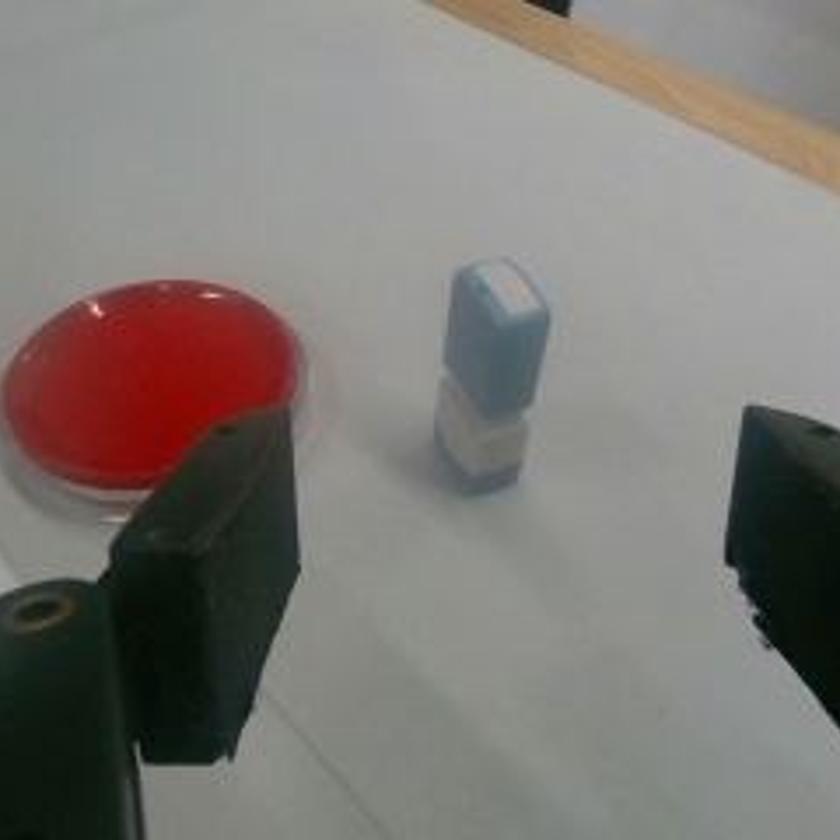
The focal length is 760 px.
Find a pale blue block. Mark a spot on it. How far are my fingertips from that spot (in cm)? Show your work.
Where the fingertips would meet: at (506, 463), depth: about 11.2 cm
Pale blue block: at (495, 306), depth: about 16.3 cm
Forward = object depth - fingertip depth = 16.3 - 11.2 = 5.1 cm
Right of the fingertips: about 0.2 cm
Down from the fingertips: about -3.1 cm
Distance = sqrt(forward^2 + right^2 + down^2) = sqrt(5.1^2 + 0.2^2 + (-3.1)^2) = 6.0 cm
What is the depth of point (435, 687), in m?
0.167
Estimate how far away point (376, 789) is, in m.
0.152
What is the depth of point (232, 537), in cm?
7.5
